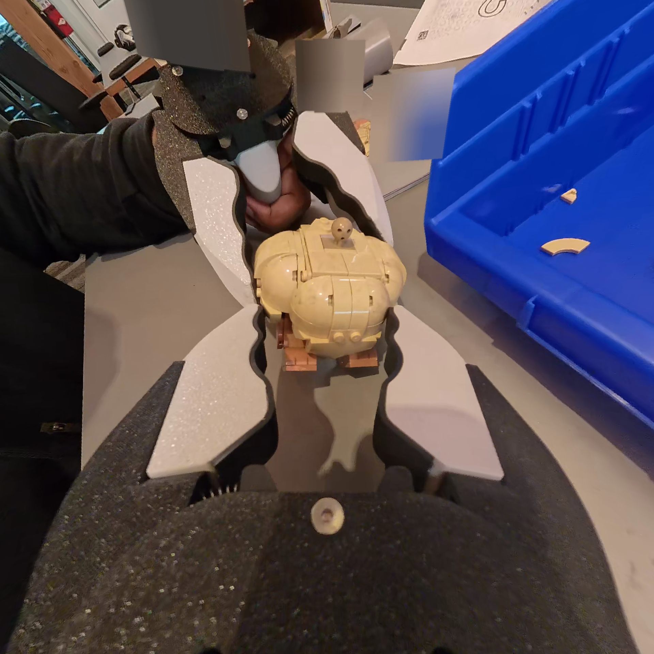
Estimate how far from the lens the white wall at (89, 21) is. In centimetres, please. ~392.9 cm
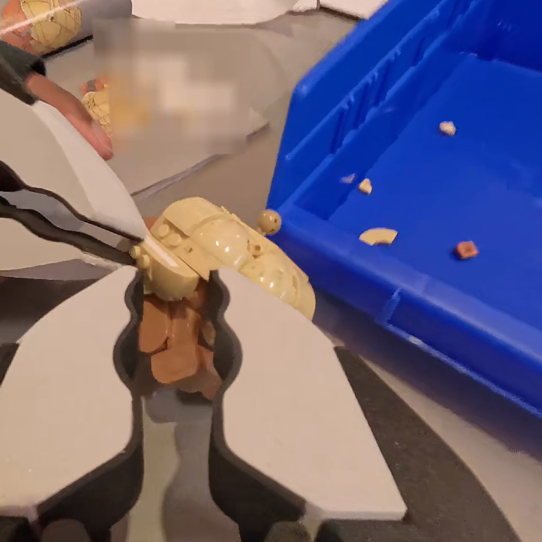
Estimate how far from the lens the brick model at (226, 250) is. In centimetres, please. ~14.9 cm
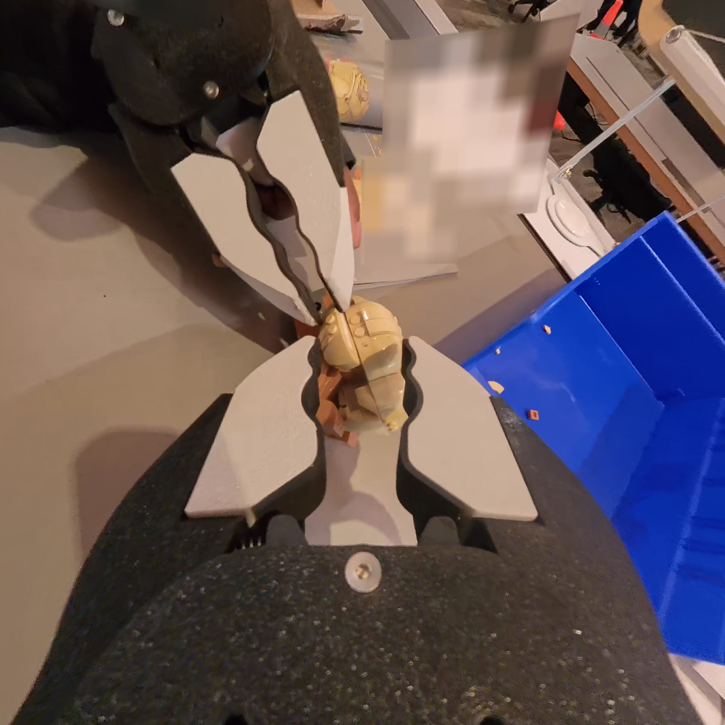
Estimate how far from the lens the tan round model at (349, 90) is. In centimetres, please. ~27.4 cm
